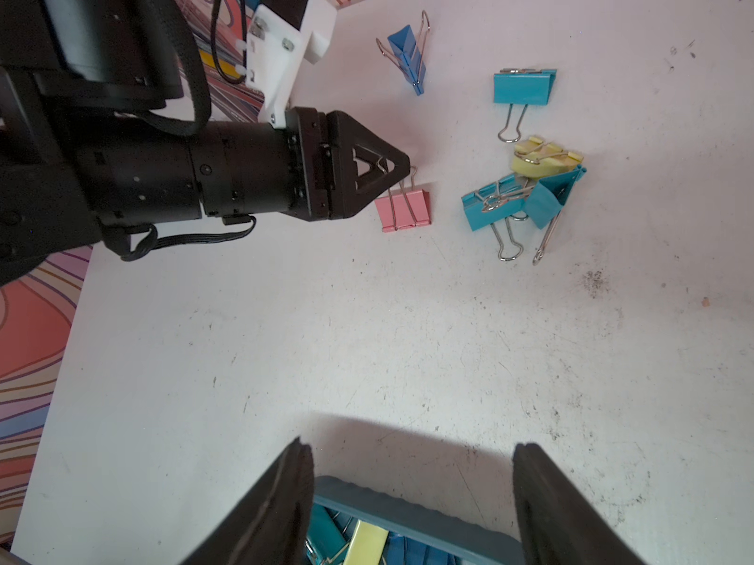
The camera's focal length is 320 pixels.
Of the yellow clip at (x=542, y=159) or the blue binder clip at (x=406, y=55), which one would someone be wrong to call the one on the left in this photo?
the yellow clip

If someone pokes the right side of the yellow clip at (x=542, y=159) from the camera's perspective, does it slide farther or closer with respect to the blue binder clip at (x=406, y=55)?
closer

